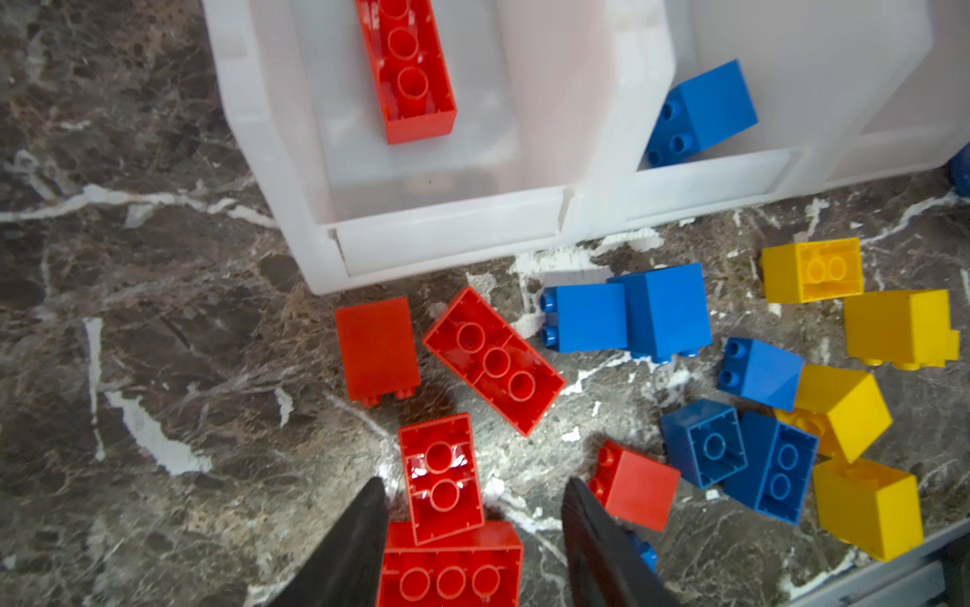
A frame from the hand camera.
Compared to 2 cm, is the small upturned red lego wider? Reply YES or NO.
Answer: YES
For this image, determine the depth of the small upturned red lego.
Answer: It's about 15.2 cm away.
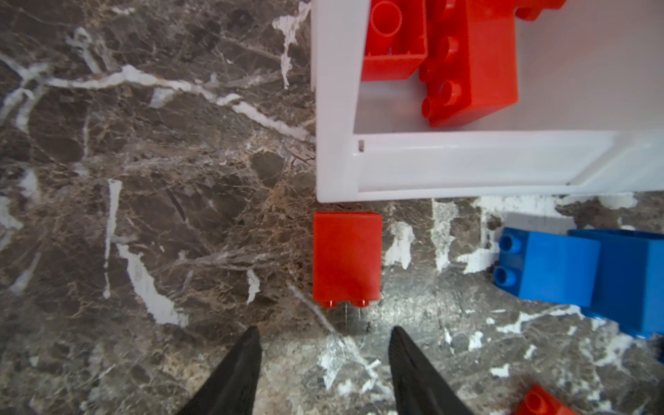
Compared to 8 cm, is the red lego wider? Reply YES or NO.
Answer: NO
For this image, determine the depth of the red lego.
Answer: It's about 10.8 cm away.
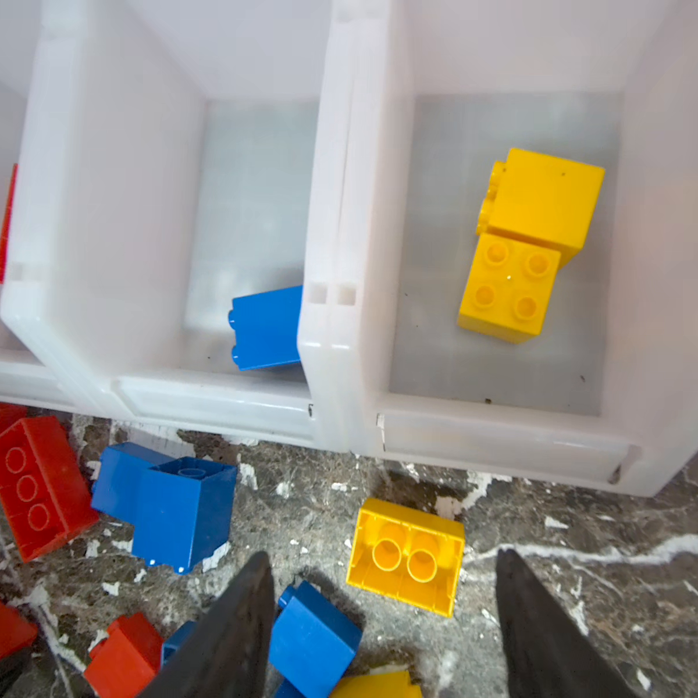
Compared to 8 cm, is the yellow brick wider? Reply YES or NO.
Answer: NO
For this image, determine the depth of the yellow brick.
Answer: It's about 17.4 cm away.
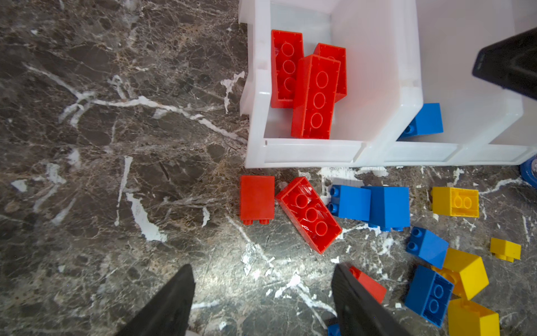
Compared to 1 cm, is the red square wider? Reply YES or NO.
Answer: YES
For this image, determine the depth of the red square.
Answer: It's about 17.5 cm away.
